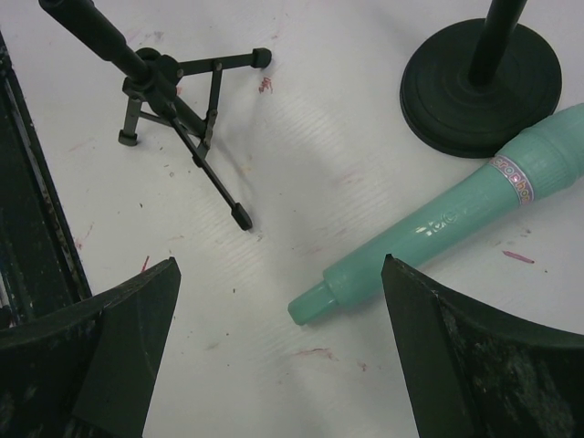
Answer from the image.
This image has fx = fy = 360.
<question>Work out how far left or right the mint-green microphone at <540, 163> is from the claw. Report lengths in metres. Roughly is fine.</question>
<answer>0.15 metres right, approximately.</answer>
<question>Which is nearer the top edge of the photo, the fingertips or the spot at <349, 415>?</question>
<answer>The fingertips are closer to the top edge than the spot at <349, 415>.</answer>
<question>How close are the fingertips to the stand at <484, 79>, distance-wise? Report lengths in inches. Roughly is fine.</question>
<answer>That's about 8 inches.</answer>
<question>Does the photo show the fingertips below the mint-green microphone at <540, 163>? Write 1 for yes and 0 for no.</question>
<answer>1.</answer>
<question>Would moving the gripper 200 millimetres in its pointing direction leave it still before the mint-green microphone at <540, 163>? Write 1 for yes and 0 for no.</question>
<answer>0</answer>
